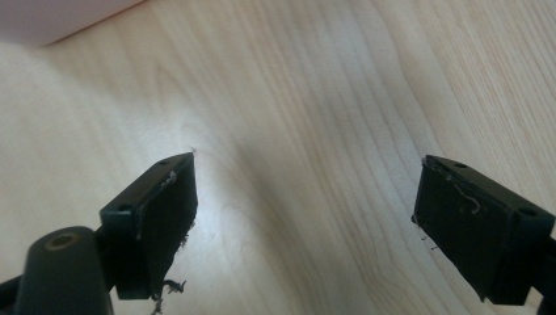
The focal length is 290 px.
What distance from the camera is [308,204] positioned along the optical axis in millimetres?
145

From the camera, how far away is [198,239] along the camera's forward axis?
143mm

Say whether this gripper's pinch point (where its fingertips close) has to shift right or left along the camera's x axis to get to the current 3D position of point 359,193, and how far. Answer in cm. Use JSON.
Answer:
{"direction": "right", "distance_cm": 3.3}

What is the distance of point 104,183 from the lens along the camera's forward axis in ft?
0.461

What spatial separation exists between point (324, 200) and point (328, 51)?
2.96 inches

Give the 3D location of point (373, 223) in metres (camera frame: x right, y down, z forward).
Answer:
(0.049, 0.034, 0.147)

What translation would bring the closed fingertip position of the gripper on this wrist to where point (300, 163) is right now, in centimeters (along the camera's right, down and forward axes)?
(0.3, -0.3, 3.2)

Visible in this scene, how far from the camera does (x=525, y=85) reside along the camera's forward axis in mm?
149

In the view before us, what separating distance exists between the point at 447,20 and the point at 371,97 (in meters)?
0.057

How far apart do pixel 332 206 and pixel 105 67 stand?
133 millimetres

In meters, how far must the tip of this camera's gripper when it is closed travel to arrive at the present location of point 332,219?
0.046

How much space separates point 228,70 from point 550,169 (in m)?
0.176

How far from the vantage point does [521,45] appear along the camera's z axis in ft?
0.487

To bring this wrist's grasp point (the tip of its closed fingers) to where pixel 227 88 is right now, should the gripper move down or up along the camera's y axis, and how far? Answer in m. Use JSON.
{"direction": "up", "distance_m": 0.041}

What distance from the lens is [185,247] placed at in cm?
14.3

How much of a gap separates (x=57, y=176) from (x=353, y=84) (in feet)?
0.508

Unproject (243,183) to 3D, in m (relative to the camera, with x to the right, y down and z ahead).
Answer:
(-0.017, 0.013, 0.144)

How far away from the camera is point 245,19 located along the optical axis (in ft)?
0.466

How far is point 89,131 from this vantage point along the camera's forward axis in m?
0.140

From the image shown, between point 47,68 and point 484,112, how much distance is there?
0.729ft

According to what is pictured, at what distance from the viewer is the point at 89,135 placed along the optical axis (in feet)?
0.459

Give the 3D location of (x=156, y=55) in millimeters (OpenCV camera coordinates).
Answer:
(-60, -50, 141)
